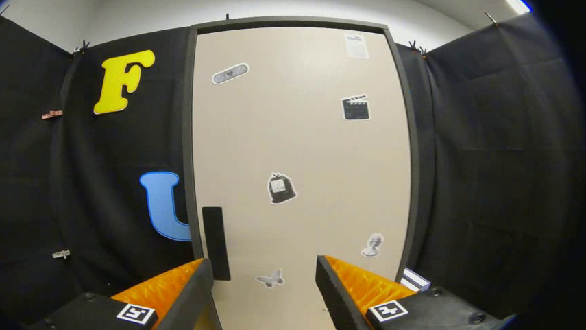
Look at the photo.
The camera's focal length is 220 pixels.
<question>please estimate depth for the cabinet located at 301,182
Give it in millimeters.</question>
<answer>About 334 millimeters.</answer>
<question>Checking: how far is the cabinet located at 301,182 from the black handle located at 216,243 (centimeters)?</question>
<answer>Close to 17.2 centimeters.</answer>
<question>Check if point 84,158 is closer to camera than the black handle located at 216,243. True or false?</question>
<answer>false</answer>
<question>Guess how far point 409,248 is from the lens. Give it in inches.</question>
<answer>14.0 inches from the camera.</answer>
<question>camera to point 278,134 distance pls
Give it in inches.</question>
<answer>About 12.9 inches.</answer>
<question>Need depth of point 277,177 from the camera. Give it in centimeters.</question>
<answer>I'd estimate 33.0 centimeters.</answer>
